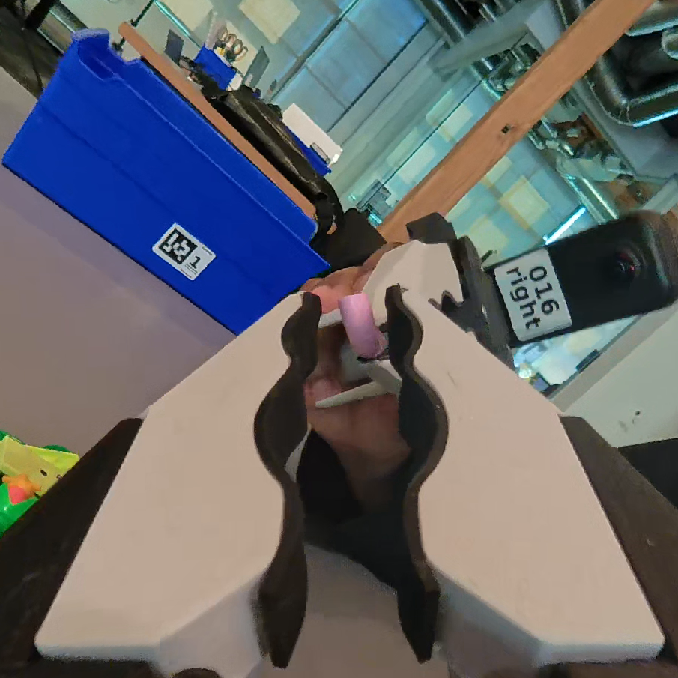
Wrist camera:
Q: Kindly provide the distance between the surface at (x=646, y=615) and the surface at (x=119, y=536).
1: 89 mm
2: 125 mm
3: 45 mm
4: 63 mm
A: 4
Q: Tell me the distance between the camera and the surface at (x=48, y=27).
1: 2798 mm
2: 920 mm
3: 1604 mm
4: 4878 mm
A: 4
Q: Tell me how far into the scene the surface at (x=200, y=371) sits, measured from the camera.
1: 26 mm
2: 107 mm
3: 53 mm
4: 217 mm
A: 2
Q: Guess how far the surface at (x=646, y=615) is from the lens.
1: 64 mm
2: 42 mm
A: 1
Q: What is the true 3D distance from the surface at (x=48, y=27) to the surface at (x=200, y=371)?
1: 12350 mm
2: 5771 mm
A: 2
Q: For this image, determine the depth of the surface at (x=631, y=613).
1: 13 mm
2: 29 mm
3: 142 mm
4: 65 mm
A: 4
Q: For the surface at (x=119, y=536) and the surface at (x=377, y=341), whose distance to the camera is larger?
1: the surface at (x=119, y=536)
2: the surface at (x=377, y=341)
A: 2
Q: Checking: how far is the surface at (x=160, y=260) from my camera right now?
1: 493 mm
2: 323 mm
A: 1
